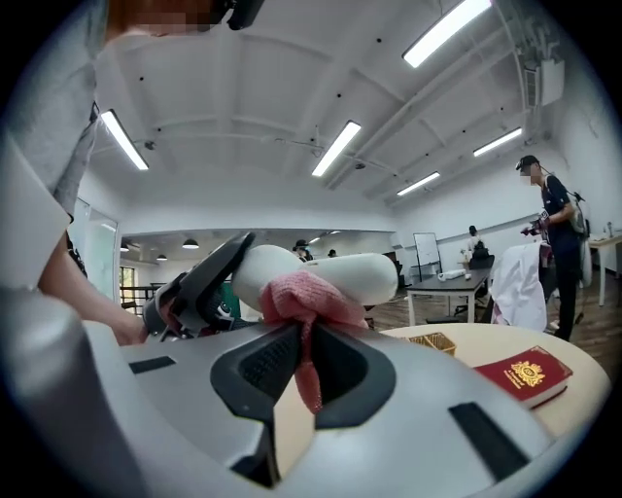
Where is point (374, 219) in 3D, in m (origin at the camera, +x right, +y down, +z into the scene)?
(2.178, -0.927, 4.690)

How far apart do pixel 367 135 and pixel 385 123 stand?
1.480 feet

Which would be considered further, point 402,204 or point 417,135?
point 402,204

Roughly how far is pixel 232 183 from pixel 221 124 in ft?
4.443

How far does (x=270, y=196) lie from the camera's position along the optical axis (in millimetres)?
3448

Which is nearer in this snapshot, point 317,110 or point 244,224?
point 317,110

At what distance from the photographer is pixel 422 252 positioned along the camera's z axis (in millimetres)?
3518

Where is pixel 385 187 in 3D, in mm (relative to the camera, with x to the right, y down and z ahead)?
(2387, -1894, 4190)

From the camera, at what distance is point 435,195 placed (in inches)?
144.89

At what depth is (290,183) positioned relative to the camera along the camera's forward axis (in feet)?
12.098

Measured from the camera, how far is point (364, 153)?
9.585ft

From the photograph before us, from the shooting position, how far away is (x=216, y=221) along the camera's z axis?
9.491 ft

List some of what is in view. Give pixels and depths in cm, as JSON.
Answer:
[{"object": "pink cloth", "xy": [307, 298], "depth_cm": 9.7}]

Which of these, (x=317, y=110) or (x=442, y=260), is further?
(x=442, y=260)

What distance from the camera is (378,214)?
4795mm

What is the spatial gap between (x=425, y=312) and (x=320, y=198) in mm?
3714

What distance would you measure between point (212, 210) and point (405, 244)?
237.37 inches

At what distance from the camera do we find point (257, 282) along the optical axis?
106 mm
